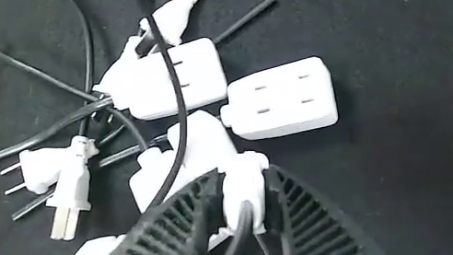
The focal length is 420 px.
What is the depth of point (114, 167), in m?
0.23
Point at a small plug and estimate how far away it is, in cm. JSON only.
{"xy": [172, 17], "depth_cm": 23.1}
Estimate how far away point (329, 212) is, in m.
0.11
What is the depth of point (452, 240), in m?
0.18
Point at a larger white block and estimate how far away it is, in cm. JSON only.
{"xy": [165, 76], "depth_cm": 20.5}
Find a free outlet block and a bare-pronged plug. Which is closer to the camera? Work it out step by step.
Free outlet block: at (279, 105), depth ~ 19.1 cm
Bare-pronged plug: at (55, 170), depth ~ 22.6 cm
Depths: 19.1 < 22.6
Closer to the camera: free outlet block
